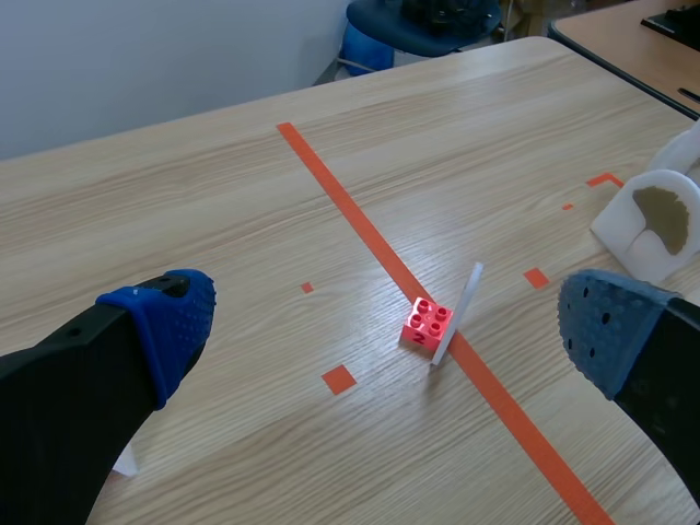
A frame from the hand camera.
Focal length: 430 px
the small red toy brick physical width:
2.9 cm.
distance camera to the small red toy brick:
34.5 cm.
